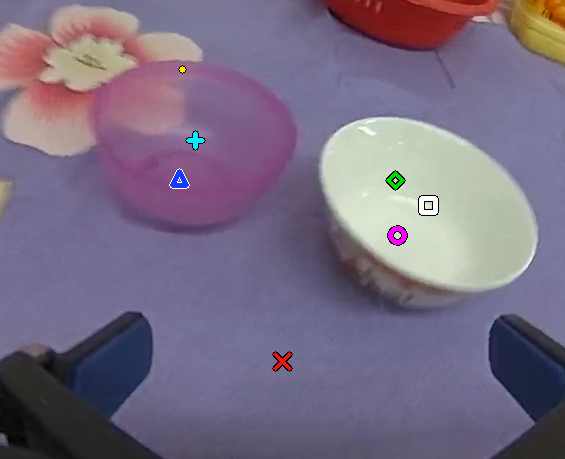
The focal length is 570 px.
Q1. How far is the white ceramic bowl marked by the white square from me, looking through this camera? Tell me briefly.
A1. Around 0.310 m.

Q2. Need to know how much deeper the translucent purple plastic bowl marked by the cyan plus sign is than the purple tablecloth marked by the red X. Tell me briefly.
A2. Approximately 0.076 m.

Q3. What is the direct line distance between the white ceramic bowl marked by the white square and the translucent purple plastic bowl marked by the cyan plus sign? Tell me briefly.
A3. That's roughly 0.137 m.

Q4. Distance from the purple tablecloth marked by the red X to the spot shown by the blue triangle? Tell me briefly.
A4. Somewhere around 0.115 m.

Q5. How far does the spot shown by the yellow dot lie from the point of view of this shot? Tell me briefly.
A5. Around 0.298 m.

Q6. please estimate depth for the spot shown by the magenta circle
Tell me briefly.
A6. Estimated at 0.300 m.

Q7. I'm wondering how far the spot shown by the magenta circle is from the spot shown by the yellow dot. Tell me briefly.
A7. Roughly 0.147 m in a straight line.

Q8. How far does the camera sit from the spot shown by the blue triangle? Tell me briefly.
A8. Looks like 0.301 m.

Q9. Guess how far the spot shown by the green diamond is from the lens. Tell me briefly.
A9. About 0.307 m from the camera.

